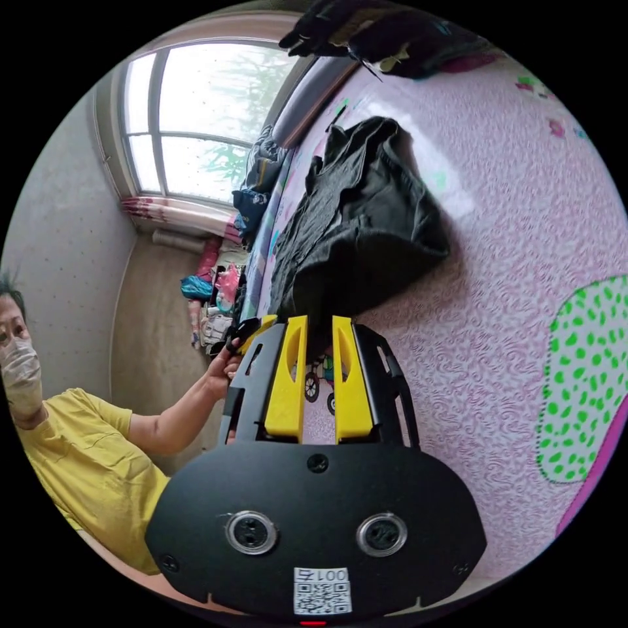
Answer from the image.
Along the viewing direction, how far away is the spot at (279,288) in cm? -> 60.1 cm
The spot at (298,244) — depth in cm? -> 46.3 cm
Give me the range from the camera to the spot at (207,333). Give it in cm. -> 196.8 cm
Between the spot at (423,400) and the spot at (408,174), which is nearer the lens? -> The spot at (423,400)
Which has the lower depth value, the spot at (402,171) or the spot at (435,442)? -> The spot at (435,442)
